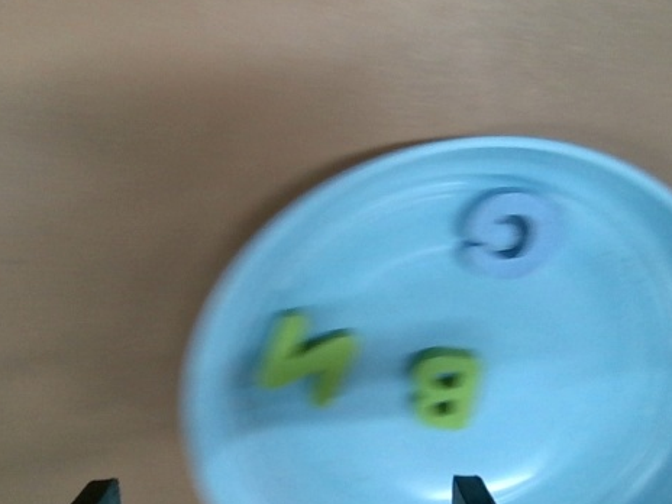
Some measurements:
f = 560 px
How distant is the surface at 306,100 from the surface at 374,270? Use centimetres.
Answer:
6.2 centimetres.
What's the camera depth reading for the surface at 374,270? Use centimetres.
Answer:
19.9 centimetres.
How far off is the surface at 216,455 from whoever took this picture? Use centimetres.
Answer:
19.9 centimetres.
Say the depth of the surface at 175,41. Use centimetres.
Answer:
18.0 centimetres.
